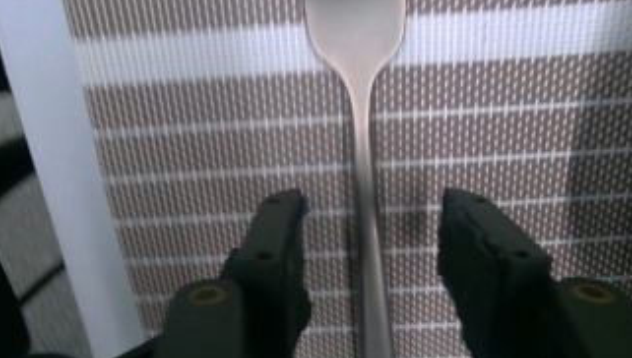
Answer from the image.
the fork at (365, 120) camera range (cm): 11.0
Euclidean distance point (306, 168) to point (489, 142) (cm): 4.9
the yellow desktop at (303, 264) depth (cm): Yellow desktop not visible
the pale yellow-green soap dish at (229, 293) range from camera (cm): No pale yellow-green soap dish visible
